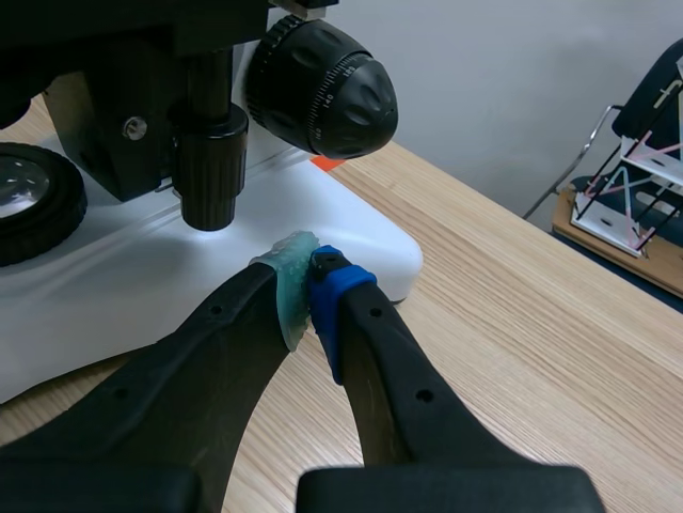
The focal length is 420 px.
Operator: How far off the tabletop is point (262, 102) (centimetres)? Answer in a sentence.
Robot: It's 12.0 cm up.
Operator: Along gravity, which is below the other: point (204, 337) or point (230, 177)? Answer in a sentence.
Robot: It's point (230, 177).
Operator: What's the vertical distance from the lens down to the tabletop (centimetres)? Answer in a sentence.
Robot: The camera is at 21.1 cm.
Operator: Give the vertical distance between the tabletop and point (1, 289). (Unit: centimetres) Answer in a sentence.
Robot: It's 6.9 cm up.
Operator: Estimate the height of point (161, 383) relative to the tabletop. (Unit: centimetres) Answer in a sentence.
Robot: It's 14.2 cm up.
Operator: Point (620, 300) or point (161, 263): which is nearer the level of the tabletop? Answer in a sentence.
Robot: It's point (620, 300).
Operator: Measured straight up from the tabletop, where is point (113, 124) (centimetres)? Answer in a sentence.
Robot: Its height is 11.4 cm.
